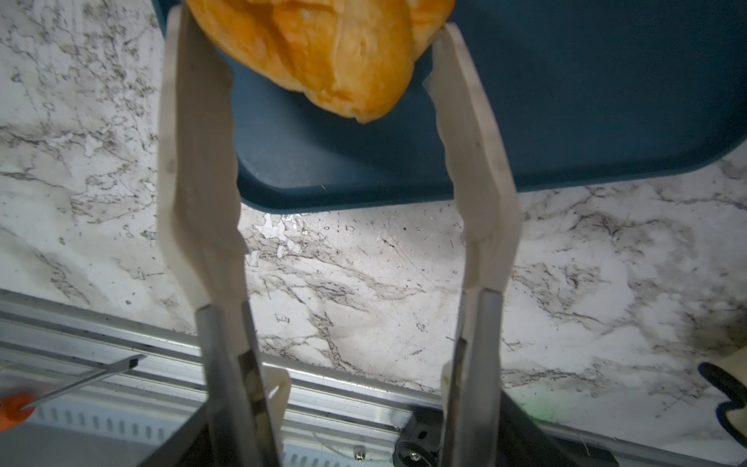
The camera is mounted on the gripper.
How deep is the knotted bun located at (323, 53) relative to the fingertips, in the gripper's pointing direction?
3.2 centimeters
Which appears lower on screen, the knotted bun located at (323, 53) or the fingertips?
the fingertips
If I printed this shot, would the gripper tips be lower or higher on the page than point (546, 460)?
higher
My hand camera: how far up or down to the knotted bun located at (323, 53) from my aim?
9.5 centimeters up
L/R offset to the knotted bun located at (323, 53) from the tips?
1.1 centimeters to the left
